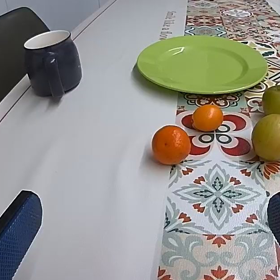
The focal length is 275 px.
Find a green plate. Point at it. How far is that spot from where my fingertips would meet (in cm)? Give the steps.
Where the fingertips would meet: pixel (154, 187), depth ≈ 13.1 cm
Green plate: pixel (202, 65), depth ≈ 46.9 cm
Forward = object depth - fingertip depth = 46.9 - 13.1 = 33.8 cm
Right of the fingertips ≈ 8.5 cm
Down from the fingertips ≈ -12.3 cm
Distance = √(forward² + right² + down²) = √(33.8² + 8.5² + (-12.3)²) = 37.0 cm
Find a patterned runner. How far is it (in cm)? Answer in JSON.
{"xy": [216, 259], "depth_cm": 20.2}
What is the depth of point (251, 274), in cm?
18.6
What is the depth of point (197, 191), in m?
0.261
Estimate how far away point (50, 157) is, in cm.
31.1
